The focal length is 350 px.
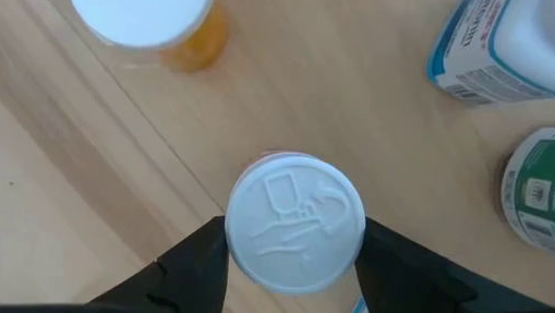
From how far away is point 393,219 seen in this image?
0.597ft

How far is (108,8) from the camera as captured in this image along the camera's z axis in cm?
10.7

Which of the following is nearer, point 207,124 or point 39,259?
point 207,124

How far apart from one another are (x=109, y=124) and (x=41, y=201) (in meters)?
0.07

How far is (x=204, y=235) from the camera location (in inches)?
3.45

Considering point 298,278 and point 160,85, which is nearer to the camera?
point 298,278

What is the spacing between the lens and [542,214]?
14.8 cm

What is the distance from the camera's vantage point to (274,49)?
0.17m

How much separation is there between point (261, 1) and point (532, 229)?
0.532ft

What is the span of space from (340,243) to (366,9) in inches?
4.99

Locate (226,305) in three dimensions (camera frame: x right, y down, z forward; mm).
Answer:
(-34, 99, 228)

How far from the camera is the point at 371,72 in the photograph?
0.580ft

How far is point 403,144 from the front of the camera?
179 mm

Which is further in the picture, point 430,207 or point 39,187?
point 39,187

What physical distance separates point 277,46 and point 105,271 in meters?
0.18

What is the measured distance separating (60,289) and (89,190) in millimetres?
71

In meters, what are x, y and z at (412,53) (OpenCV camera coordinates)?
(0.066, -0.050, 0.177)

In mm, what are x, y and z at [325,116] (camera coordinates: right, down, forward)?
(24, -20, 177)

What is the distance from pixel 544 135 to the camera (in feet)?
0.54

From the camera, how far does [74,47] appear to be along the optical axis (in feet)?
0.71

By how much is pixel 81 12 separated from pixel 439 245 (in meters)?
0.19

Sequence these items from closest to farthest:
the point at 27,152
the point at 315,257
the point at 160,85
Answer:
the point at 315,257 → the point at 160,85 → the point at 27,152

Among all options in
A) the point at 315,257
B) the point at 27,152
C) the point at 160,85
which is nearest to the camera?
the point at 315,257
